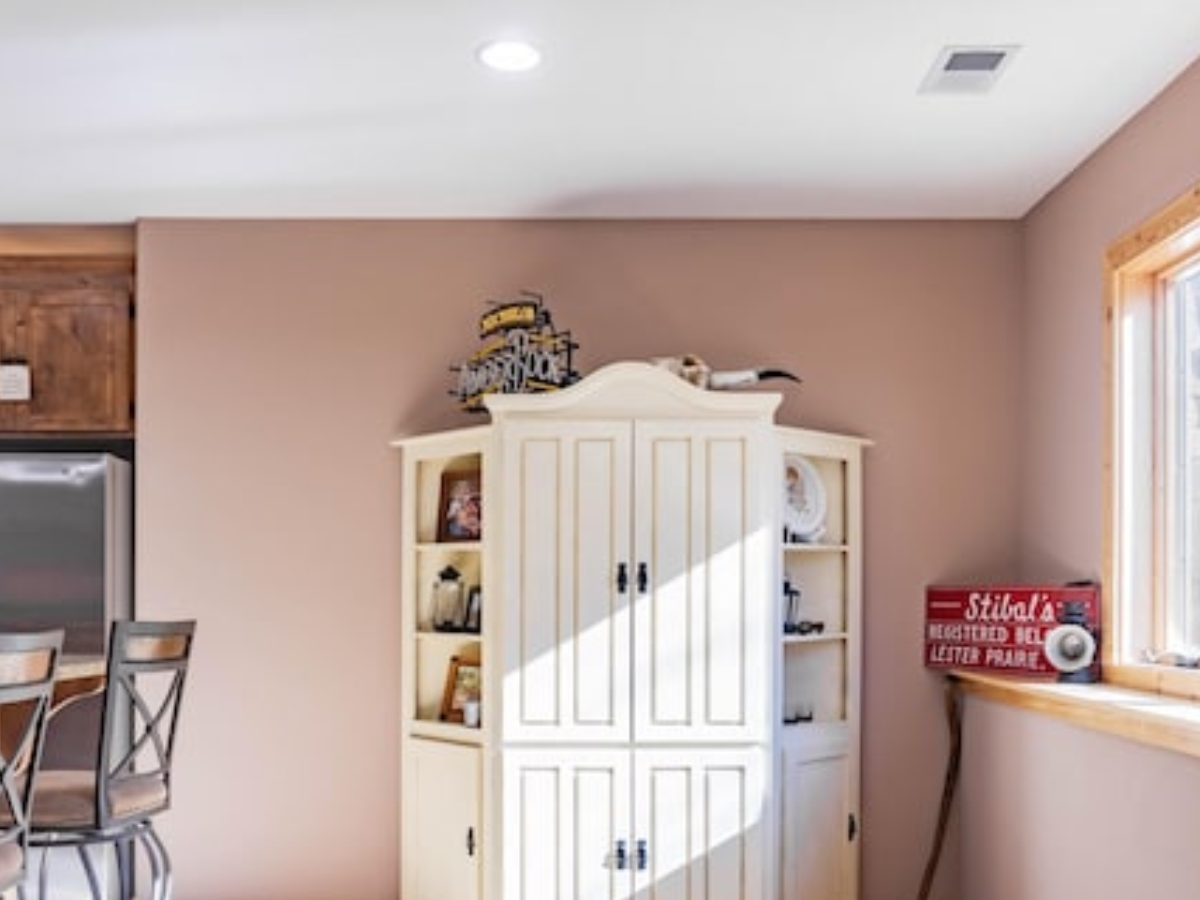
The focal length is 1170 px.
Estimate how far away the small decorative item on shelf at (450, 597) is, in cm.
430.5
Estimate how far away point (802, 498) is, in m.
4.215
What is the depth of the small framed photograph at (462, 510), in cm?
423.4
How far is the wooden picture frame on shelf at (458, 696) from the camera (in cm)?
419.9
